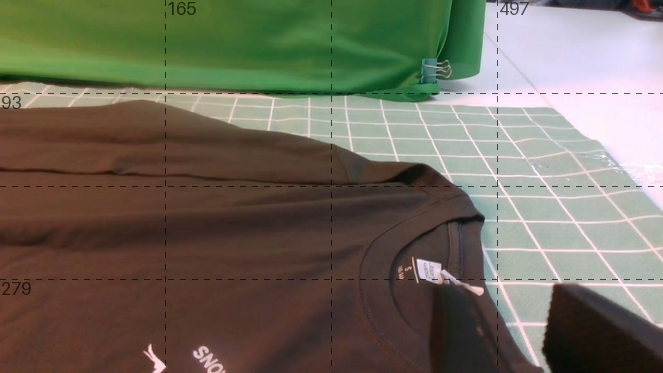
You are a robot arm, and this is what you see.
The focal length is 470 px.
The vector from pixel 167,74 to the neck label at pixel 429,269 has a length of 0.467 m.
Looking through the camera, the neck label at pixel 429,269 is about 0.358 m away.
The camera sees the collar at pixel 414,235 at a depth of 0.390 m.
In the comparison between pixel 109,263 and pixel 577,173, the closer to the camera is pixel 109,263.
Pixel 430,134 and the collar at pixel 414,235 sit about 0.210 m from each other.
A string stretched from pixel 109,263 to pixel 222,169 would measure 0.149 m.
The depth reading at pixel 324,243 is 0.377 m.
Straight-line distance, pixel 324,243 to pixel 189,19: 0.401 m.
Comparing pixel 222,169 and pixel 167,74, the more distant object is pixel 167,74.
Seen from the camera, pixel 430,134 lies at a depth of 0.565 m.
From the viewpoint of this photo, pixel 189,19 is 0.613 m away.
